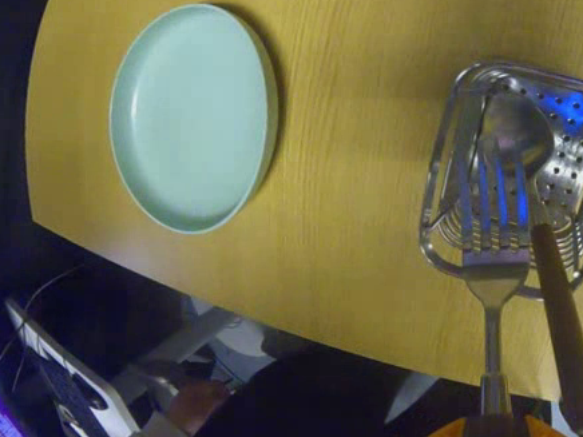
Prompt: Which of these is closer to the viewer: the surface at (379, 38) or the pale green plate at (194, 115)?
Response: surface at (379, 38)

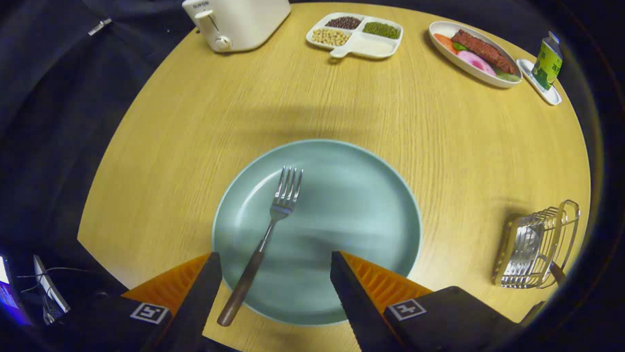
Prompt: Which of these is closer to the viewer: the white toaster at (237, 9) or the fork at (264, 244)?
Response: fork

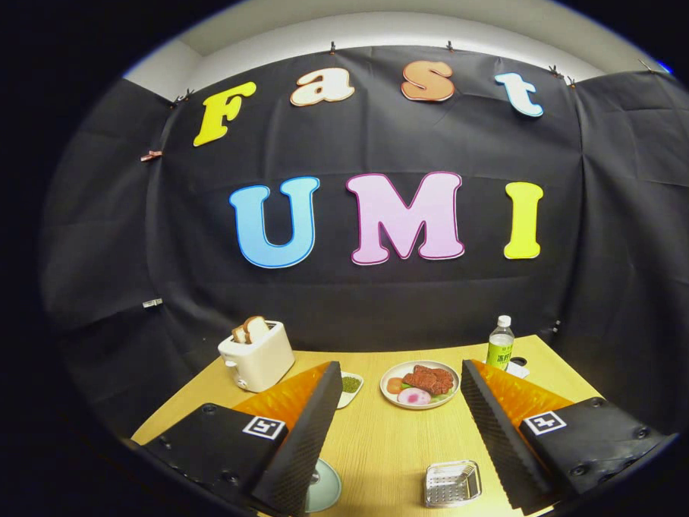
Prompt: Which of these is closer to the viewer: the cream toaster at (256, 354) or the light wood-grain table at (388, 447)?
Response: light wood-grain table

